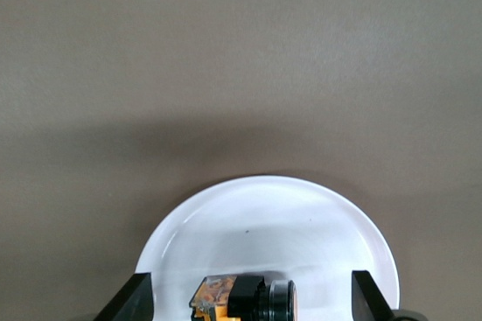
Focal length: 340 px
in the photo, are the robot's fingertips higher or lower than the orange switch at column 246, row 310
Higher
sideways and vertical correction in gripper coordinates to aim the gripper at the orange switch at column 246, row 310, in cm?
0.6 cm left, 4.4 cm down
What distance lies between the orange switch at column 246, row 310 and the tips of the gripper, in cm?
About 6.3 cm
